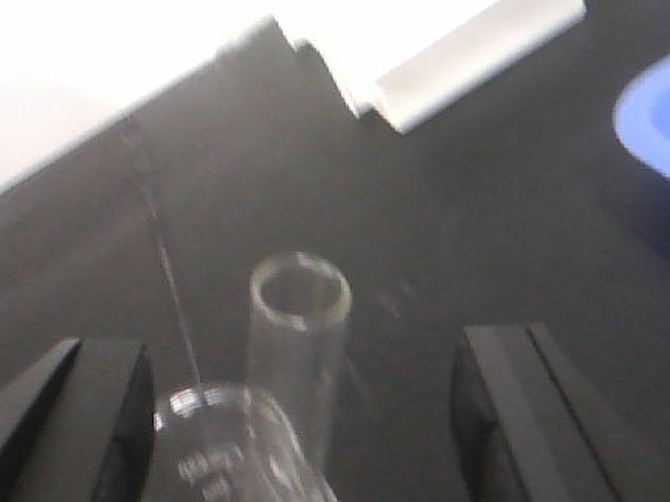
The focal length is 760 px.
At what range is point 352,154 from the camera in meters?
0.461

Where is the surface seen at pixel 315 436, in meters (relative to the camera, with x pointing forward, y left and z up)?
(0.171, 0.004, -0.041)

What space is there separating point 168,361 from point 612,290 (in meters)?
0.224

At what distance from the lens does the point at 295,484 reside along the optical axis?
0.621ft

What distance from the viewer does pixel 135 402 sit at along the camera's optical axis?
103 millimetres

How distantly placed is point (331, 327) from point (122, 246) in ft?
1.293

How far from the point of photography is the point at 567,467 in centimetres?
8.6

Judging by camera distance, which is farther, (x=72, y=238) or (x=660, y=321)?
(x=72, y=238)

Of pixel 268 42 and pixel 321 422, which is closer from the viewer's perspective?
pixel 321 422

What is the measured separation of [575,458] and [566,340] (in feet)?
0.742

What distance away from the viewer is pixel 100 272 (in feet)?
1.640

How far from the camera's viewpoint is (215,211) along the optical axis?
0.488m

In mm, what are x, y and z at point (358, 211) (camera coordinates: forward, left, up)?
(418, -13, 21)

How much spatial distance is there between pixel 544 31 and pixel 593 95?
0.201ft

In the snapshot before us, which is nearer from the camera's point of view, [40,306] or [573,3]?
[573,3]

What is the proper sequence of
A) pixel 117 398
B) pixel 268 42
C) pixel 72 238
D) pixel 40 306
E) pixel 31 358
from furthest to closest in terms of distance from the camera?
pixel 268 42
pixel 72 238
pixel 40 306
pixel 31 358
pixel 117 398

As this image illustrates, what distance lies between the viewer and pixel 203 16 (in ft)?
2.067

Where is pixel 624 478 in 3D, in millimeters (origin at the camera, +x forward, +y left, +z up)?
(82, -30, -23)

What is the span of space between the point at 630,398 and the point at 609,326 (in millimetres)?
32

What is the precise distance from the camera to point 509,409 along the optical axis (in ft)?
0.313

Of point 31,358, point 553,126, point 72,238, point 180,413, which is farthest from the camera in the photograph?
point 72,238

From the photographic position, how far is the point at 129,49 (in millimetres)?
625

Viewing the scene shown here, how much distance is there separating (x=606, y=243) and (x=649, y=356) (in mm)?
60
